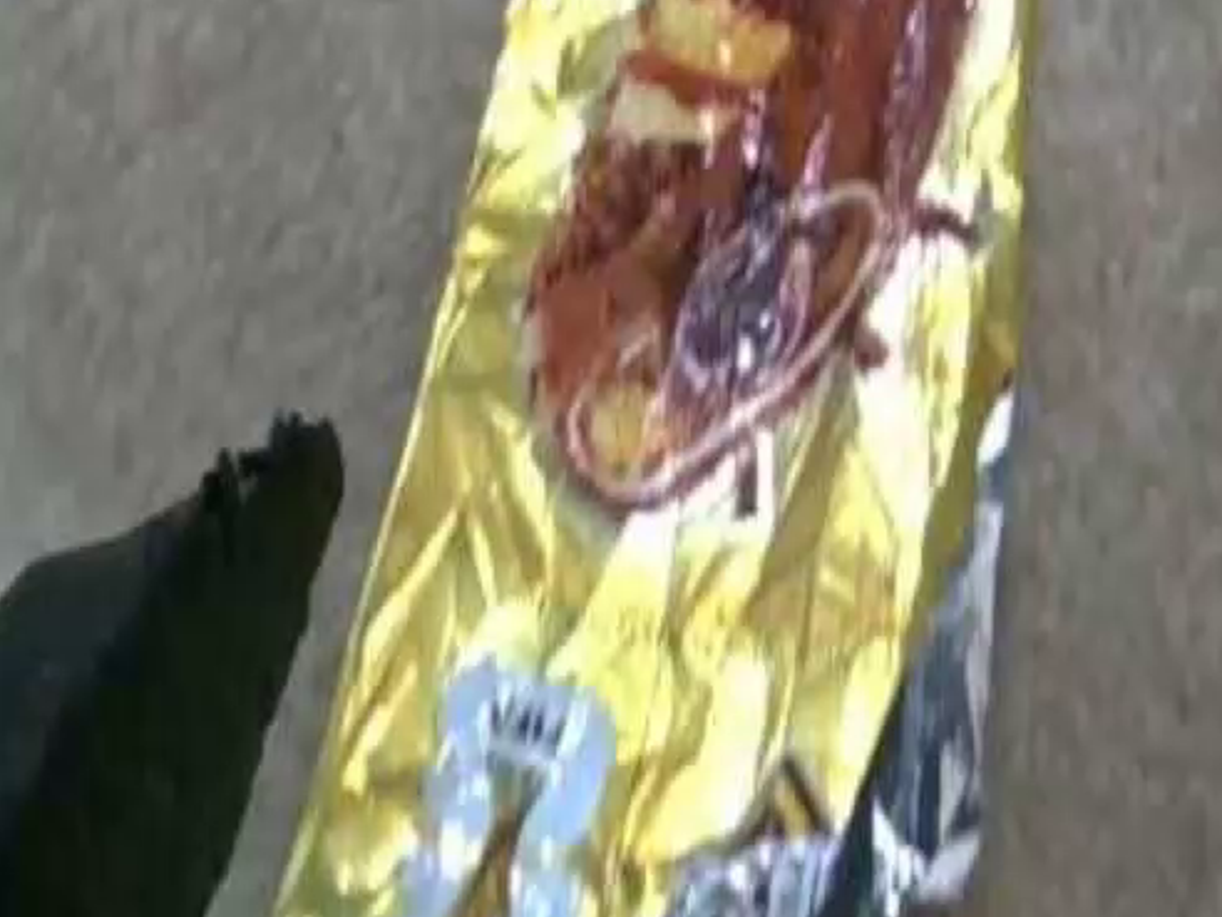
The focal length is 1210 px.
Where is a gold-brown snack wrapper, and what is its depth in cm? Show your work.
Pixel: (724, 359)
Edges: (436, 330), (975, 467)
Apparent size = √((975 − 436)² + (467 − 330)²) = 556 px
Real size ≈ 6.7 cm
Distance from the camera = focal length × real size ÷ apparent size = 1210 × 6.7 ÷ 556 = 14.6 cm
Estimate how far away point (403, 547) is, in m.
0.14
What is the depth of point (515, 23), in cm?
16.0
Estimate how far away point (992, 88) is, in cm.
16.4
